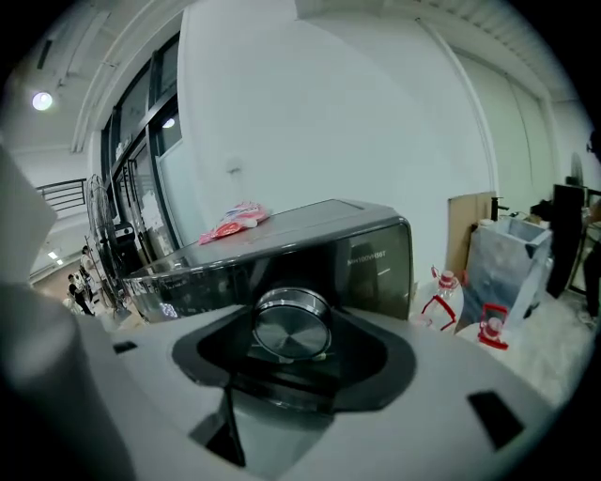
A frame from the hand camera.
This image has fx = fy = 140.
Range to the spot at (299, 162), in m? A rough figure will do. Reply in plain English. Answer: The camera is separated from the spot at (299, 162) by 0.75 m.
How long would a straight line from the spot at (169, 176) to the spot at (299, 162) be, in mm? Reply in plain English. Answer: The spot at (169, 176) and the spot at (299, 162) sit about 1655 mm from each other.
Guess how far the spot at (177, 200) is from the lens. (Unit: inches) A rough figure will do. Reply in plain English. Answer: From the lens, the spot at (177, 200) is about 54 in away.
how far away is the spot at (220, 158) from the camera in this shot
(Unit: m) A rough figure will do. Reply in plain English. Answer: In camera coordinates, the spot at (220, 158) has a depth of 0.82 m.
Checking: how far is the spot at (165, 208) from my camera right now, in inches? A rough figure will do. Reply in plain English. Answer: The depth of the spot at (165, 208) is 54 in.
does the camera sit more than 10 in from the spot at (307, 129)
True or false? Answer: True.
